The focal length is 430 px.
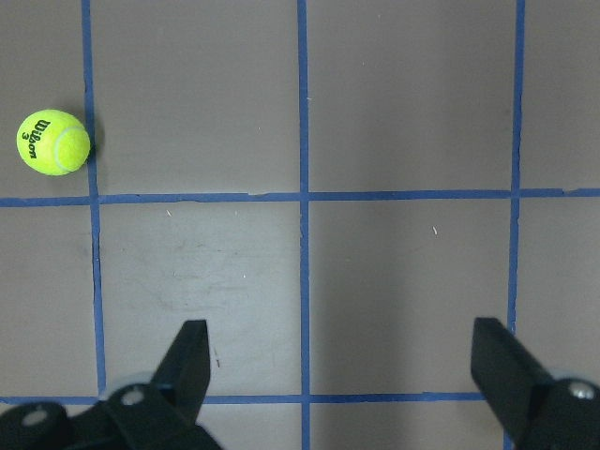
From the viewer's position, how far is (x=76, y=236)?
0.50m

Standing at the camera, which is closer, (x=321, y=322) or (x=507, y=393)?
(x=507, y=393)

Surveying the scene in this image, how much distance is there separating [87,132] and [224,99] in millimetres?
160

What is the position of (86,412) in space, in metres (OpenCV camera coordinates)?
(-0.050, 0.043, 0.100)

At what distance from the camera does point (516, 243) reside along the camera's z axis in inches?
19.72

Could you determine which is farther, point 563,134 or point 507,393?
point 563,134

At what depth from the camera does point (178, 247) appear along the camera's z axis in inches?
19.69

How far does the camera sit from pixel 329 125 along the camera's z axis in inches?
19.61

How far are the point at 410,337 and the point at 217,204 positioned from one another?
10.60 inches

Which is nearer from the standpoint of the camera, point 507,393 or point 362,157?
point 507,393

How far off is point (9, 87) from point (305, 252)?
0.39 metres

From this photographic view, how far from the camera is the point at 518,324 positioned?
1.644ft

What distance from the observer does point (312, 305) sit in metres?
0.50

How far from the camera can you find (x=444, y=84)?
1.636 ft

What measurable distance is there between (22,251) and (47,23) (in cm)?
26.1

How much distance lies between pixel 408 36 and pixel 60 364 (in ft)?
1.80

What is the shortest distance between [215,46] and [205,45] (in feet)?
0.04

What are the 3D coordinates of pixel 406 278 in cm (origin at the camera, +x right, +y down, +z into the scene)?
(12.0, 6.0, 50.1)

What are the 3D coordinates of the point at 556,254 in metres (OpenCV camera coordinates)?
(0.293, 0.032, 0.502)

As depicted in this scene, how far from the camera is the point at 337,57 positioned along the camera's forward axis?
0.50 metres

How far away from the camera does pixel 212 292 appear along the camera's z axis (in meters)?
0.50
